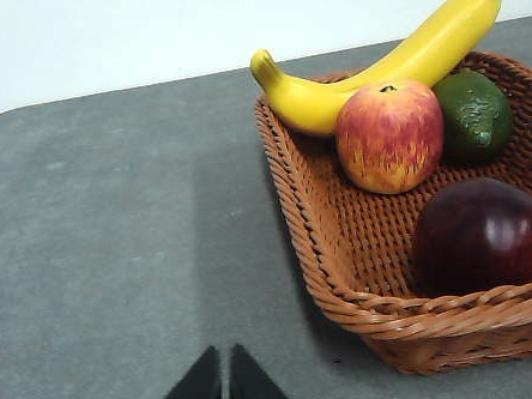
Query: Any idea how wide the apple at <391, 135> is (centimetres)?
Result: about 6.8 centimetres
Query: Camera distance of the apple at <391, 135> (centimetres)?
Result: about 34.0 centimetres
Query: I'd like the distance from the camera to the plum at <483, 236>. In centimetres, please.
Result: about 24.3 centimetres
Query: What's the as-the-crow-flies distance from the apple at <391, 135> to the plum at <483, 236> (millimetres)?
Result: about 115 millimetres
